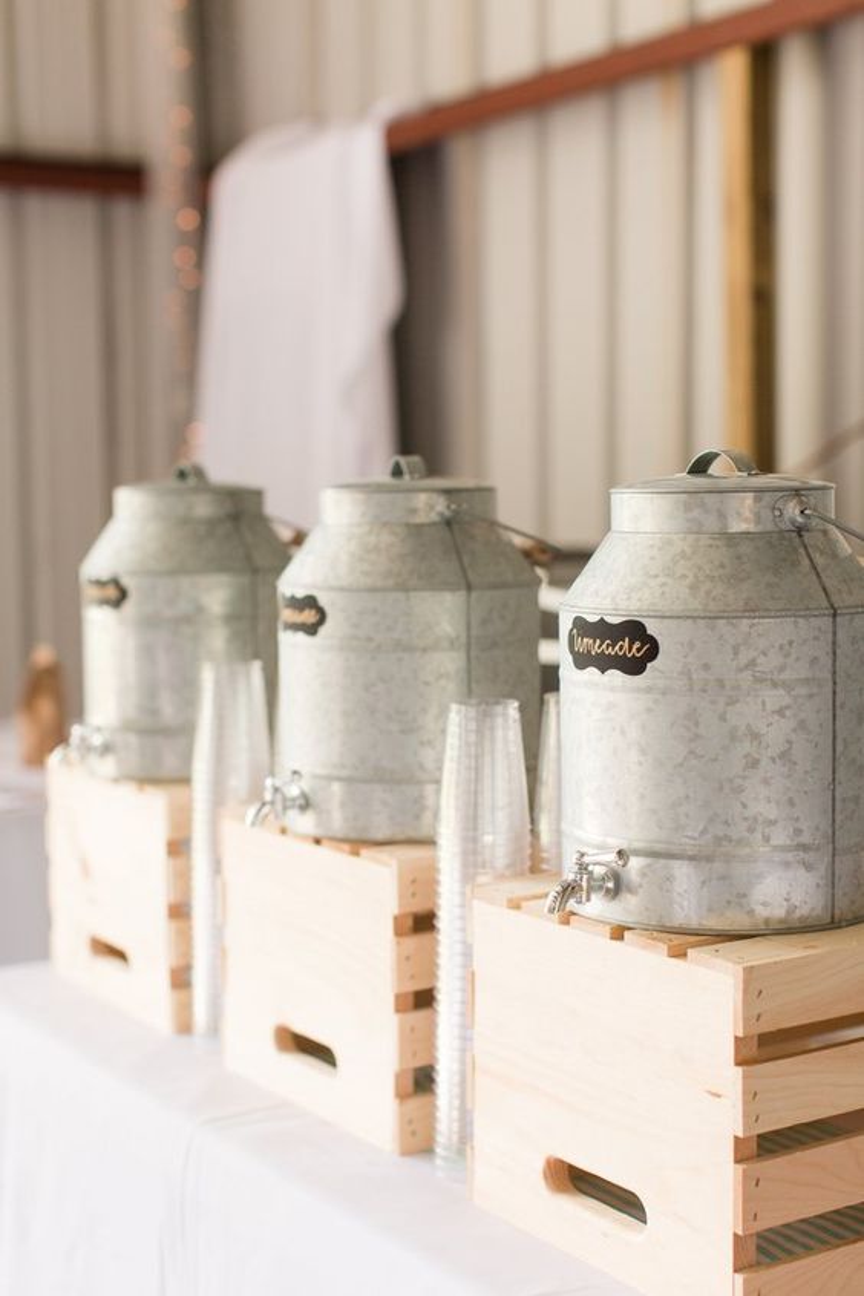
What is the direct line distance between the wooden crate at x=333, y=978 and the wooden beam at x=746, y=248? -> Estimated: 2631 mm.
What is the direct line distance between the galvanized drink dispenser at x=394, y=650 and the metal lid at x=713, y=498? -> Estimated: 446 mm.
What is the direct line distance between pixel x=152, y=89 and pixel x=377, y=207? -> Estimated: 1326 mm.
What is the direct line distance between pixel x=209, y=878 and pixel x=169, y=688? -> Estimated: 227 mm.
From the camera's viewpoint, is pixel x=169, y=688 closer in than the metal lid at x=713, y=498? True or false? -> False.
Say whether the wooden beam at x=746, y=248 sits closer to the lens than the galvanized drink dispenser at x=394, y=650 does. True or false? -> False.
